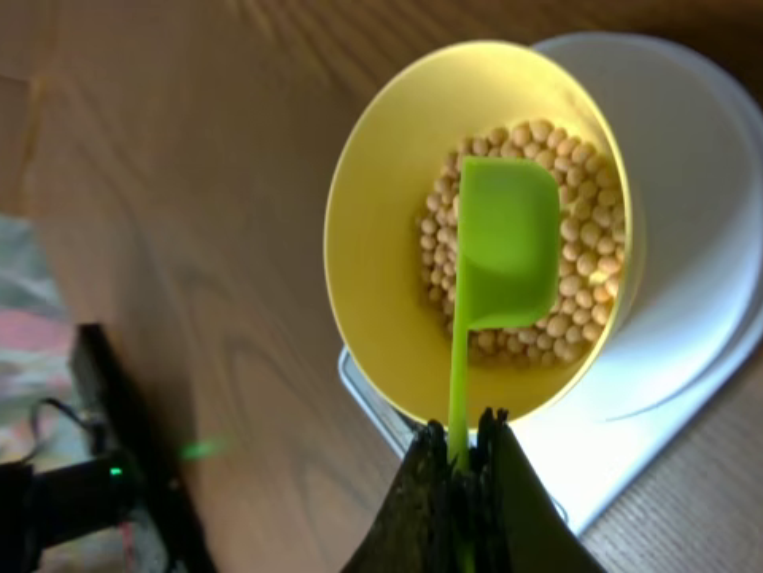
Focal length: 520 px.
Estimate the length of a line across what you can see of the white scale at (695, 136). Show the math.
Actual span ≈ 14.3 cm
Edges: (647, 462), (670, 43)
Apparent span = √((670 - 647)² + (462 - 43)²) = 420 px
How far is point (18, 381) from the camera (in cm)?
97.1
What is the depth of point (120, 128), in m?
0.537
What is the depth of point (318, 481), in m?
0.335
